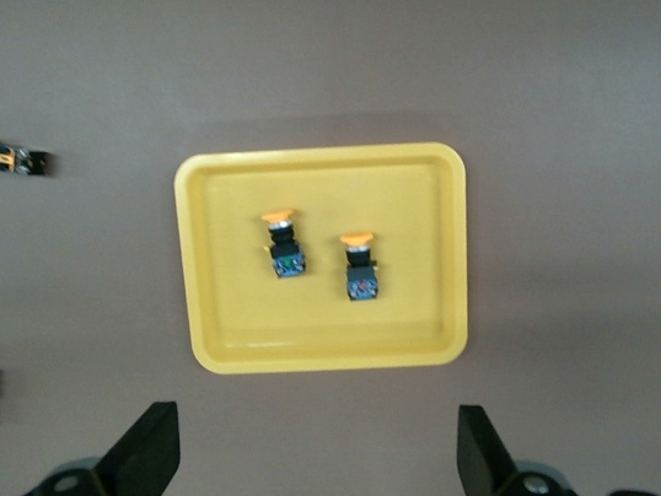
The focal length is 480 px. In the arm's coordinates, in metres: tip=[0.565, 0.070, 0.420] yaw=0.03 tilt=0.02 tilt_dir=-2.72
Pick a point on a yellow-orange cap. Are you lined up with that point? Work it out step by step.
Yellow-orange cap: at (359, 238)
Going straight down, the gripper lands at: (350, 252)
Gap right in the picture ≈ 0.010 m
Gap up in the picture ≈ 0.016 m
Picture right, in the arm's axes = (cos(yaw), sin(yaw)) = (cos(0.03), sin(0.03)) = (1.000, 0.030)
Picture up, in the arm's axes = (-sin(yaw), cos(yaw)) = (-0.030, 1.000)
Move = gap right × picture right + gap up × picture up = 0.010 × (1.000, 0.030) + 0.016 × (-0.030, 1.000) = (0.010, 0.016) m
Target = tip + move = (0.565, 0.070) + (0.010, 0.016) = (0.575, 0.086) m
Length of the move = √(0.010² + 0.016²) = 0.019 m
Lined up (within 0.02 m)? 0.019 < 0.02, so yes
